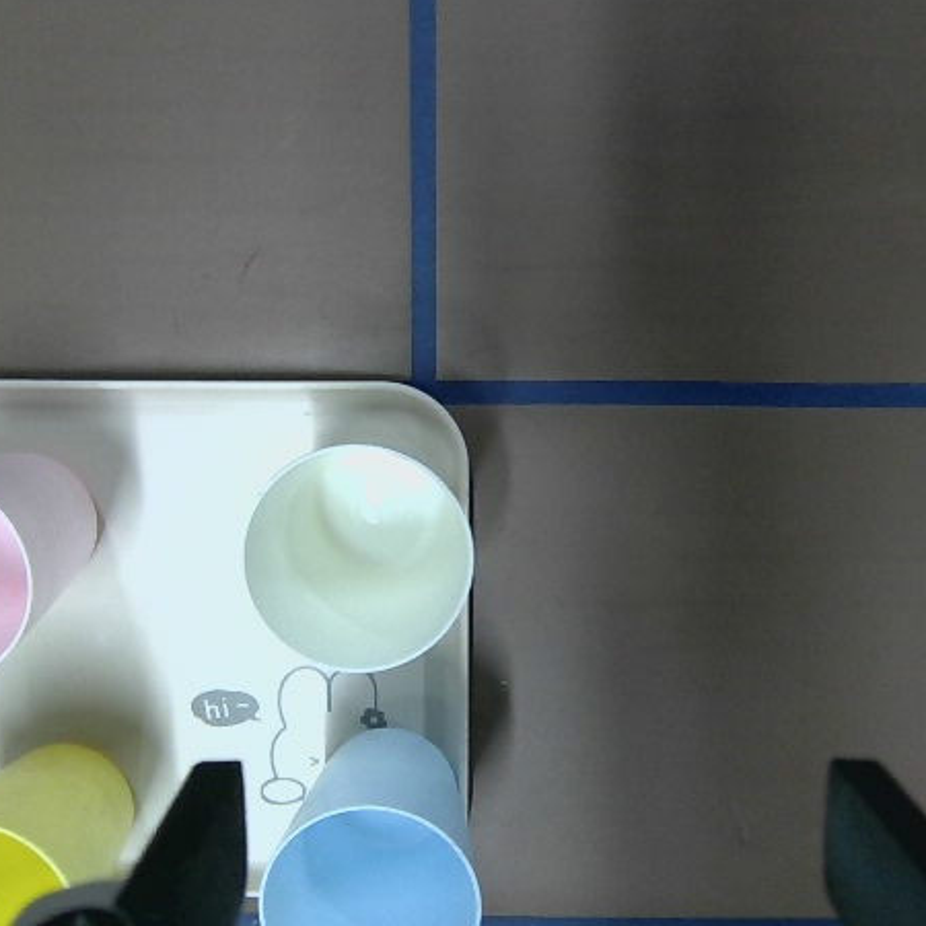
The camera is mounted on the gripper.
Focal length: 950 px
**How far must the arm move sideways so the gripper is aligned with the IKEA cup at (375,844)?**
5.5 centimetres to the left

**how much further forward from the gripper tips to the IKEA cup at (375,844)**
23.2 centimetres

